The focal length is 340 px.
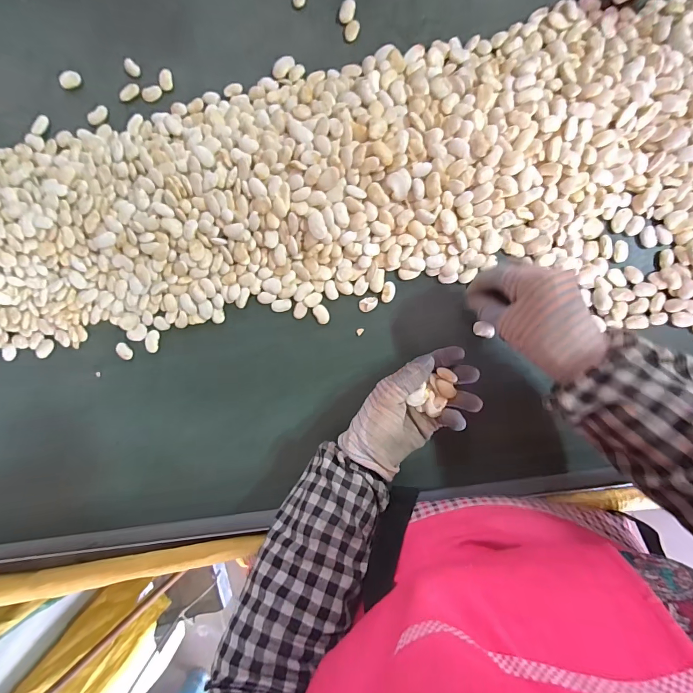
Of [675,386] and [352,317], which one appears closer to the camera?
[675,386]

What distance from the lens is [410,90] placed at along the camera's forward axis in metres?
0.381

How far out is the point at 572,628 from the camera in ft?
0.568

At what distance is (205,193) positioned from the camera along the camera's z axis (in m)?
0.388

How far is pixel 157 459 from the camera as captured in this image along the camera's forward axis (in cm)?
46.7

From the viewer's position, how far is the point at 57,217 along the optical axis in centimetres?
40.2

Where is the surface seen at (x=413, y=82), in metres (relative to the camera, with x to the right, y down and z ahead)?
(0.074, -0.294, 0.383)

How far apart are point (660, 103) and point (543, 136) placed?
4.70 inches

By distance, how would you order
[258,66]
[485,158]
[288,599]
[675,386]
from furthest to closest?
[258,66], [485,158], [288,599], [675,386]

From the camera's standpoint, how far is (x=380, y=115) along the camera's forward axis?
1.216 ft

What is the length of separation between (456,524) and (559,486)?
161 millimetres

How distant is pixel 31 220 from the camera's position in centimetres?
40.3

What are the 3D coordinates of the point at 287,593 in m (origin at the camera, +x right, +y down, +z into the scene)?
(-0.051, 0.214, 0.298)

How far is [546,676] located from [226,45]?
616 mm

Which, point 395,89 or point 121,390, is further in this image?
point 121,390

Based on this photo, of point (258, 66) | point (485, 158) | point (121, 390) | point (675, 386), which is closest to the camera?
point (675, 386)

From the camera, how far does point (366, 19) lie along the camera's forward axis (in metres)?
0.399

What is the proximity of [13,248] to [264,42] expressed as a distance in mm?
388

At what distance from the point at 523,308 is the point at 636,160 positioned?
0.831 feet

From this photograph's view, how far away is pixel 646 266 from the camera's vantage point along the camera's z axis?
1.310 feet

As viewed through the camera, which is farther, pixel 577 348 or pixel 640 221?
pixel 640 221

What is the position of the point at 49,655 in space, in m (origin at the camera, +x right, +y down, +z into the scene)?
(-0.748, 0.779, 0.867)

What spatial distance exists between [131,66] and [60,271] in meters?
0.265
